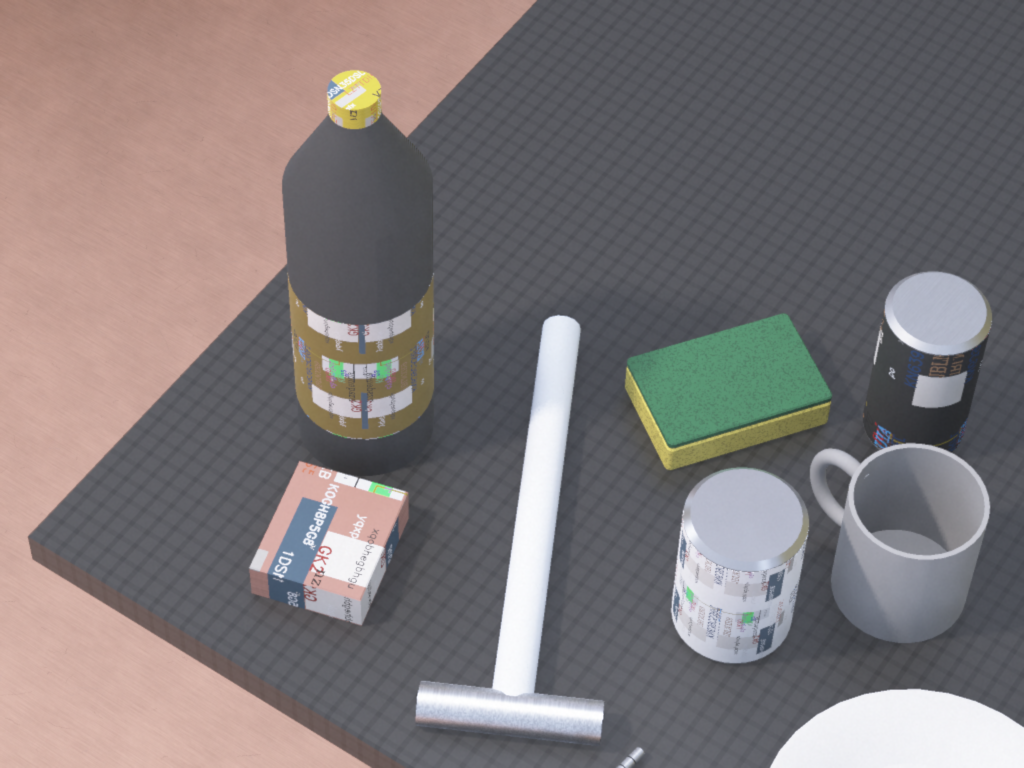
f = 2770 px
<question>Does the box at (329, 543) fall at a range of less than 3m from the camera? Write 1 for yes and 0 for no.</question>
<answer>1</answer>
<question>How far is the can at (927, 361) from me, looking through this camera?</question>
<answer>About 1.70m.</answer>
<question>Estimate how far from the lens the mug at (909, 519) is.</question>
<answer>1.74m from the camera.</answer>
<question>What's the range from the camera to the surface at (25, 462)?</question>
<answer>Depth: 2.65m.</answer>
